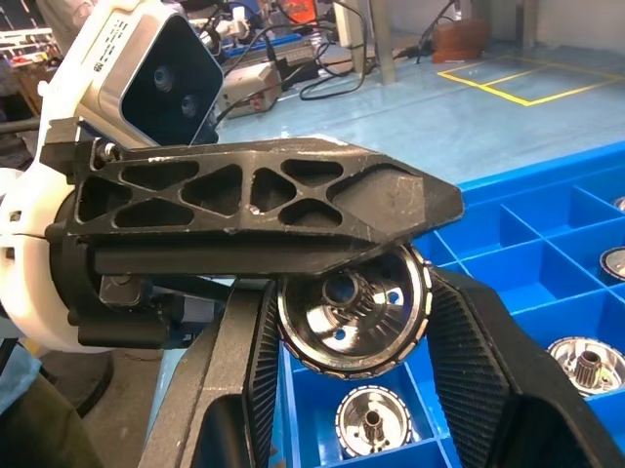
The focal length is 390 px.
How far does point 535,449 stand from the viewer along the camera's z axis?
60 mm

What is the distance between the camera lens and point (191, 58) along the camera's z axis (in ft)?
0.418

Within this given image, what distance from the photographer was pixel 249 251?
0.077m

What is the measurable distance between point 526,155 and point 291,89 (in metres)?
0.635

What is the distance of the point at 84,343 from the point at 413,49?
1.011 metres

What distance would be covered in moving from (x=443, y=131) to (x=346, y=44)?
1.509 feet

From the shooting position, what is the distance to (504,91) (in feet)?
2.066

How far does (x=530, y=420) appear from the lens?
0.059 meters

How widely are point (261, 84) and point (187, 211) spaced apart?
0.799 metres

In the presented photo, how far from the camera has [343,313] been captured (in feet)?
0.274

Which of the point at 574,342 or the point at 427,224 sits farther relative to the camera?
the point at 574,342

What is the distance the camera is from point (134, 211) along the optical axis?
81mm

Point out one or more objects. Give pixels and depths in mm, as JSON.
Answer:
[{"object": "metal rollers", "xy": [354, 312], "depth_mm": 84}]

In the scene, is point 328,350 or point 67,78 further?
point 67,78

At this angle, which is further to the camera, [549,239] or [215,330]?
[549,239]

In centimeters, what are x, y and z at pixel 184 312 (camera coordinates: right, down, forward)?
(-3.5, 2.2, 11.0)

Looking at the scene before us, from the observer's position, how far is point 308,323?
0.272 feet

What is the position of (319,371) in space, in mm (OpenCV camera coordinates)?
(3, 29, 82)
